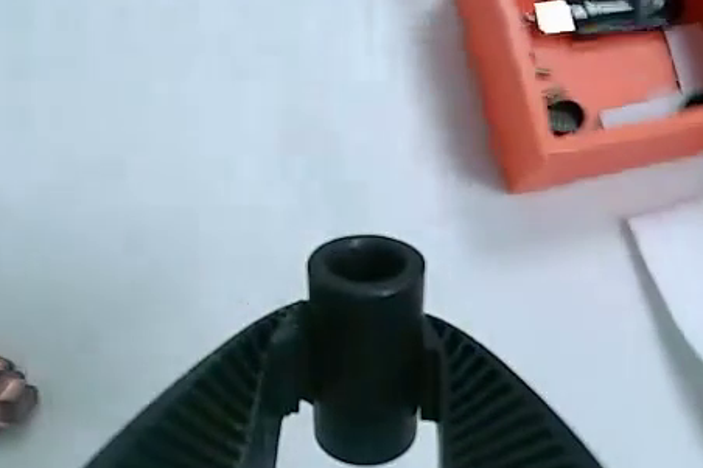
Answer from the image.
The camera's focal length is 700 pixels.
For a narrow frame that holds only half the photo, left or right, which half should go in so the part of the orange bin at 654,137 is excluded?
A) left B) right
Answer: A)
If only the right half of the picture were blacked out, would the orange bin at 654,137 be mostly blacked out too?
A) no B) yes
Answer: B)
